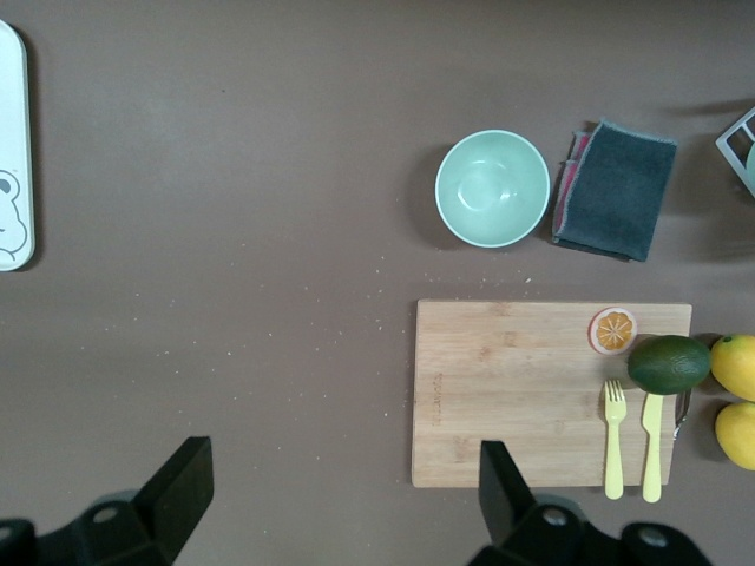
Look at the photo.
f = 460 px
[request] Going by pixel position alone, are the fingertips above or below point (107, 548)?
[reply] Above.
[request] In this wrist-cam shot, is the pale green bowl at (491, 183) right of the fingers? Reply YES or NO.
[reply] YES.
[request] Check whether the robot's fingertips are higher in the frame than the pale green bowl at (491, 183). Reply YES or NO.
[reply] NO.
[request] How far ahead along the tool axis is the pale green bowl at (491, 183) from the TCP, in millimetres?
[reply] 358 mm.
